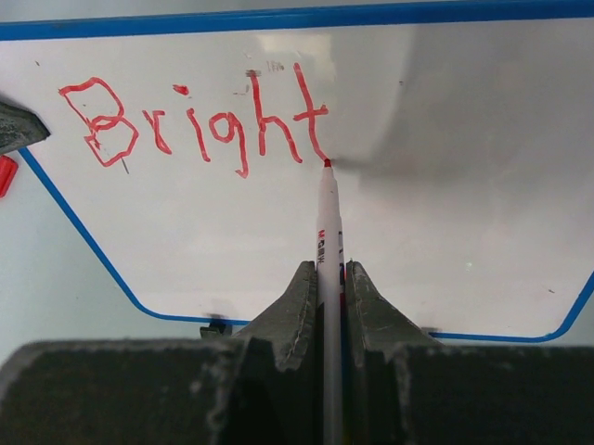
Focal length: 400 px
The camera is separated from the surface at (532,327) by 23 cm.
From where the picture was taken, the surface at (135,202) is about 22 cm away.
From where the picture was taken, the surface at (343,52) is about 14 cm away.
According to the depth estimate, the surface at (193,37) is 15 cm from the camera.
